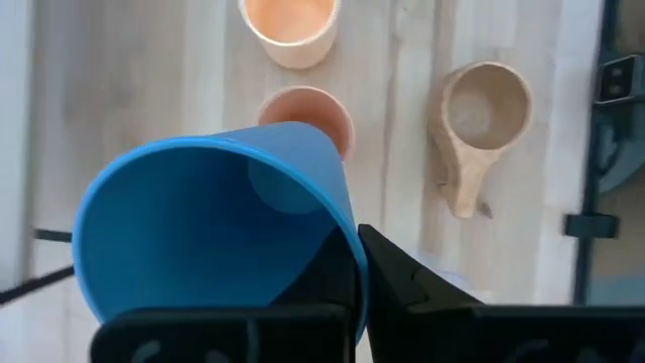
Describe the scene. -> A camera looks down at a pale wooden surface with several cups on it. A large blue cup is close to the camera by the black gripper, with two peach-pink cups beyond it. A wooden cup with a handle sits to the right.
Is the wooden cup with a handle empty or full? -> The wooden cup with a handle looks empty.
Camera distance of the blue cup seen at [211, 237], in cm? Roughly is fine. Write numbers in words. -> Fourteen centimetres.
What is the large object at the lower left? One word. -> Cup
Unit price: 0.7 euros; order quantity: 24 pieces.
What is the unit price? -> The unit price is 0.7 euros.
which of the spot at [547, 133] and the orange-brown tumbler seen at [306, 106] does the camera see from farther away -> The spot at [547, 133].
